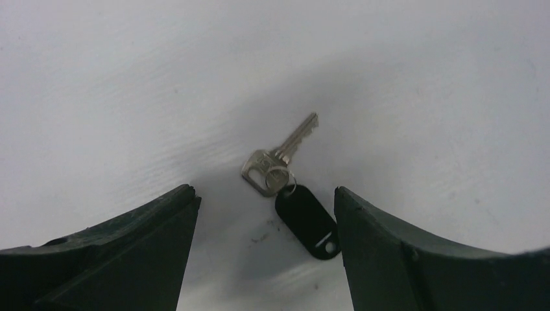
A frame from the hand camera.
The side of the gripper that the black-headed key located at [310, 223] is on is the right.
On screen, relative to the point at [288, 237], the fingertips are higher.
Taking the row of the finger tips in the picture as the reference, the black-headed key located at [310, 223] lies below it.
